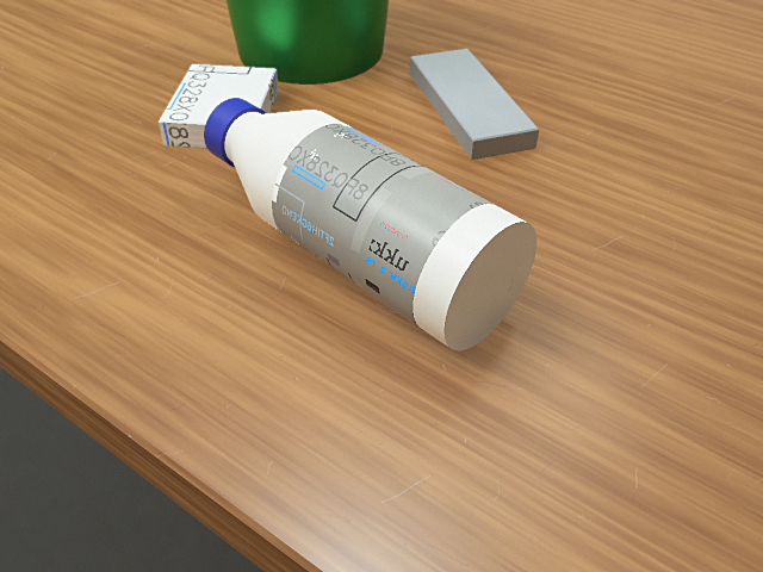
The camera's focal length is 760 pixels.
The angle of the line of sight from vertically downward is 47 deg.
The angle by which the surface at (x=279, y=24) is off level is 85 deg.
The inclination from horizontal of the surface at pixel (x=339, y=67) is 84 deg.
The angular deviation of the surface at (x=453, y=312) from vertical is 1 deg.
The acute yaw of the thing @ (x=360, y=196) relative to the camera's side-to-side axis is 44 deg.
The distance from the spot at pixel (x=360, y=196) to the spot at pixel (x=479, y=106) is 149 mm.
